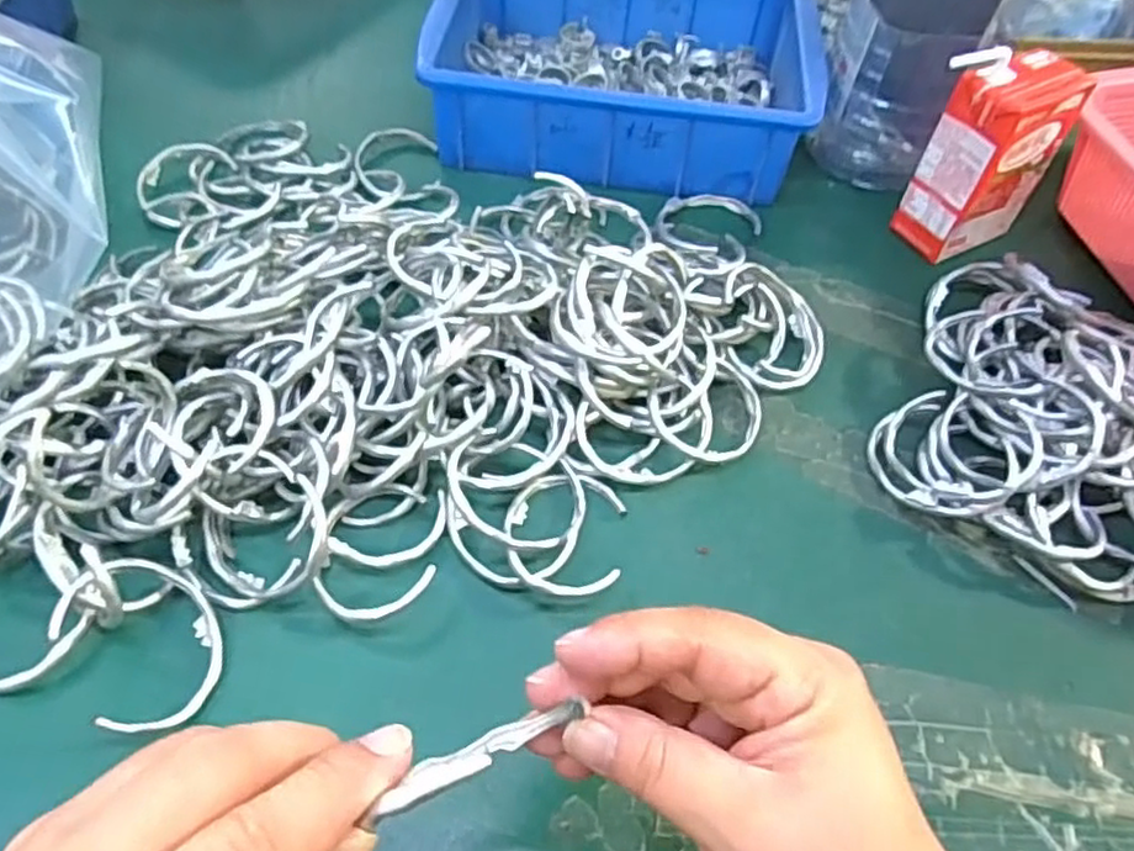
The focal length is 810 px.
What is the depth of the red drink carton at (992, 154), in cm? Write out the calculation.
Edge pixels: (1039, 48), (930, 263)
Physical size ≈ 14.1 cm
Size in pixels = √((1039 − 930)² + (263 − 48)²) = 241 px
Depth = focal length × physical size ÷ size in pixels = 810 × 14.1 ÷ 241 = 47.4 cm
